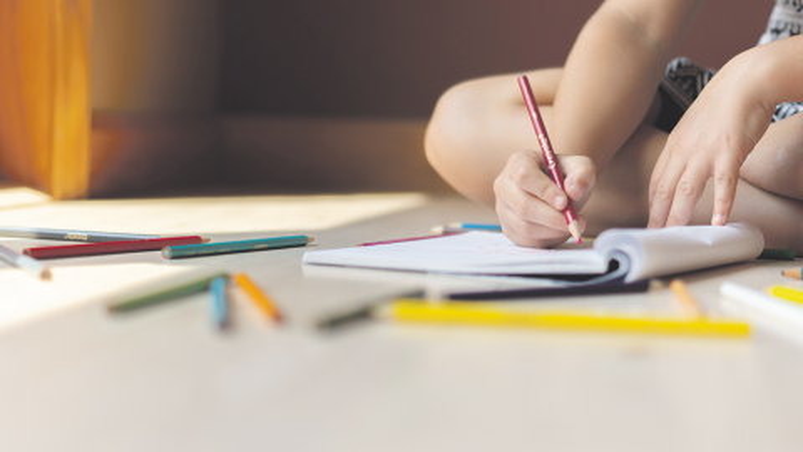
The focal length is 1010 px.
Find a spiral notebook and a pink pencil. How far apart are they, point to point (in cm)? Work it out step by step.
Spiral notebook: at (561, 260), depth ≈ 73.6 cm
Pink pencil: at (547, 153), depth ≈ 82.7 cm
Gap across the image ≈ 8.5 cm
Depth gap = 82.7 − 73.6 = 9.1 cm
Total distance = √(gap across the image² + depth gap²) = √(8.5² + 9.1²) = 12.5 cm
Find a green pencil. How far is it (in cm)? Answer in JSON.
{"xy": [233, 246], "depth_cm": 87.3}
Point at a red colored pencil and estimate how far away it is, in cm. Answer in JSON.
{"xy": [107, 246], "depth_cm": 85.6}
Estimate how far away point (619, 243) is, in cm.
72.7
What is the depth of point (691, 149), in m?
0.858
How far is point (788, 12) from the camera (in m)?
1.122
